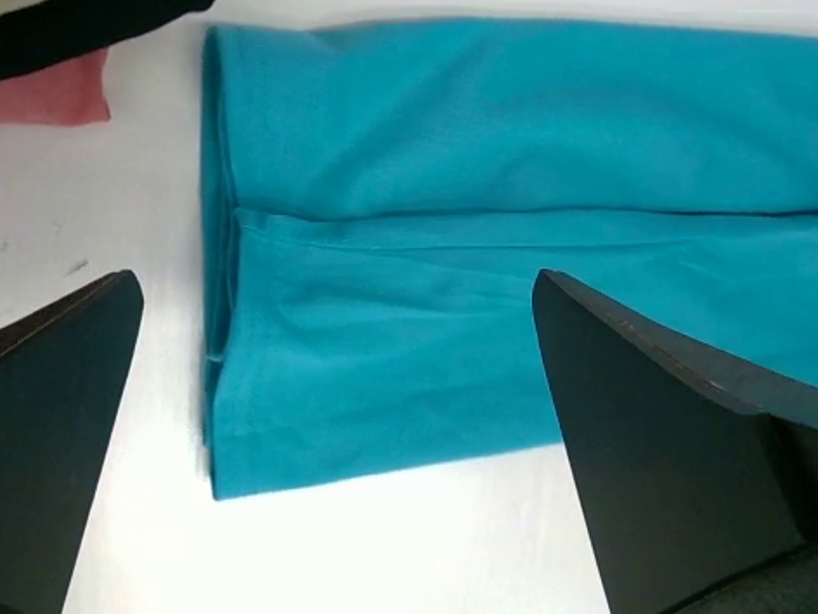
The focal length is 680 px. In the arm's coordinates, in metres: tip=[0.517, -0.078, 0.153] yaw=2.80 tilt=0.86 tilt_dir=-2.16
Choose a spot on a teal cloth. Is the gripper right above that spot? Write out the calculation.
Teal cloth: pixel (401, 170)
Going straight down, the gripper lands at: (251, 233)
Gap right in the picture ~ 0.062 m
Gap up in the picture ~ 0.025 m
Picture right, in the arm's axes = (cos(yaw), sin(yaw)) = (cos(2.80), sin(2.80)) = (-0.942, 0.335)
Picture up, in the arm's axes = (-sin(yaw), cos(yaw)) = (-0.335, -0.942)
Move = gap right * picture right + gap up * picture up = 0.062 * (-0.942, 0.335) + 0.025 * (-0.335, -0.942) = (-0.067, -0.003) m
New position = tip + move = (0.517, -0.078) + (-0.067, -0.003) = (0.450, -0.081) m
Length of the move = sqrt((-0.067)**2 + (-0.003)**2) = 0.067 m
Lined up (within 0.02 m)? 0.067 >= 0.02, so no
